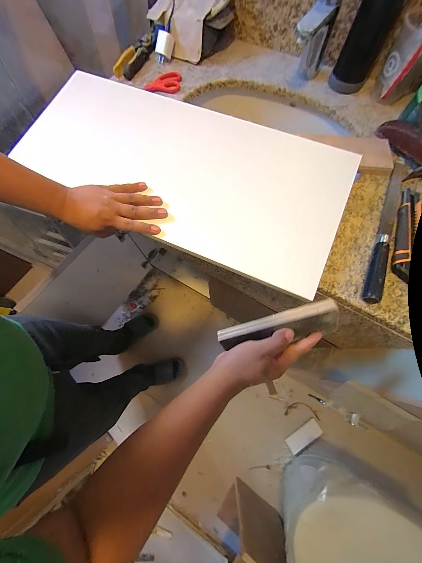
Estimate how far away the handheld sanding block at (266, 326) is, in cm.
30.6
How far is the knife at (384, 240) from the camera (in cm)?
36.5
